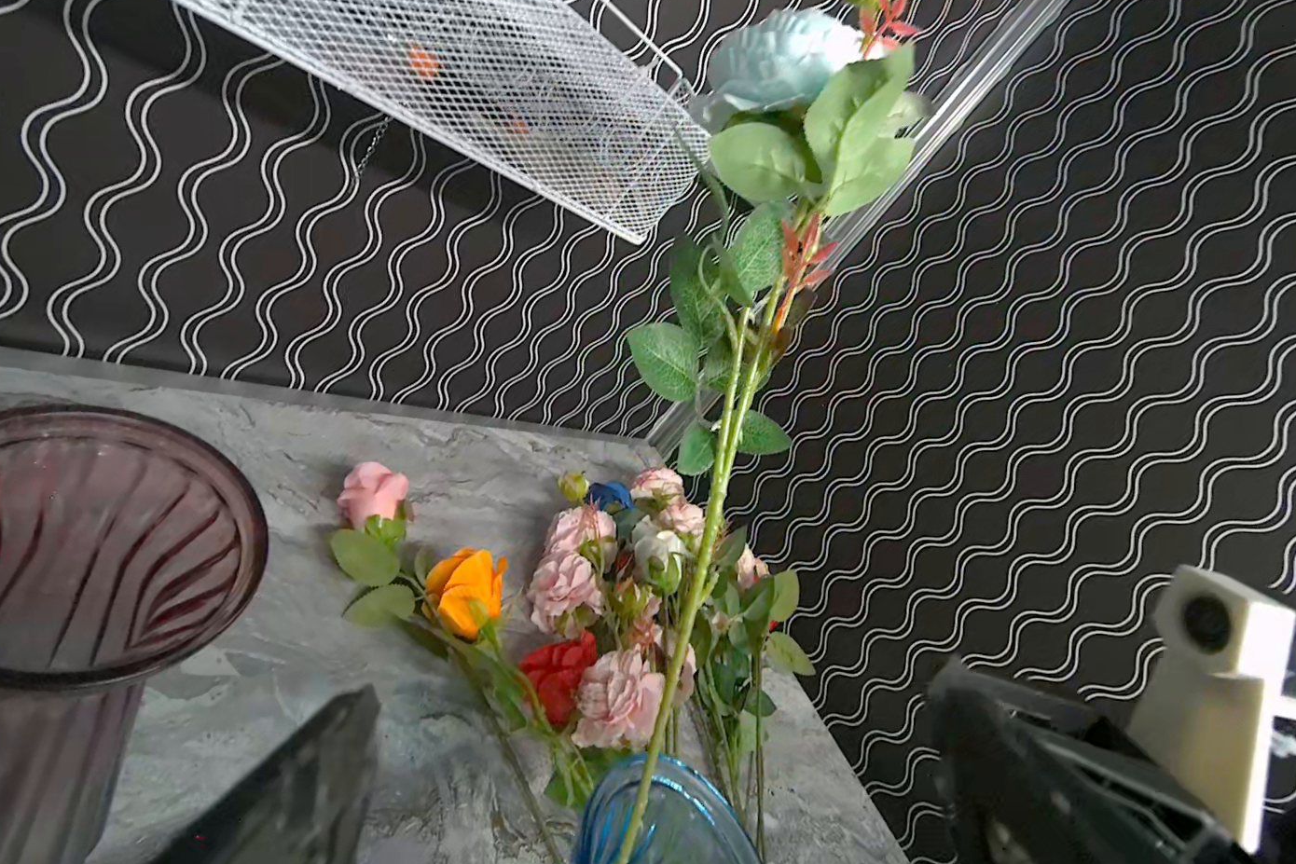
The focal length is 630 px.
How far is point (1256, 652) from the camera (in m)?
0.224
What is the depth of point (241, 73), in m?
0.439
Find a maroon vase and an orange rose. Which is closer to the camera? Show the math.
Maroon vase: pixel (53, 550), depth ≈ 21.2 cm
Orange rose: pixel (463, 581), depth ≈ 50.3 cm
Depths: 21.2 < 50.3
Closer: maroon vase
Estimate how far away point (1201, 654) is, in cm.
23.9
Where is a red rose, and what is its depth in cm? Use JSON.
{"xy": [557, 666], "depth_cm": 51.3}
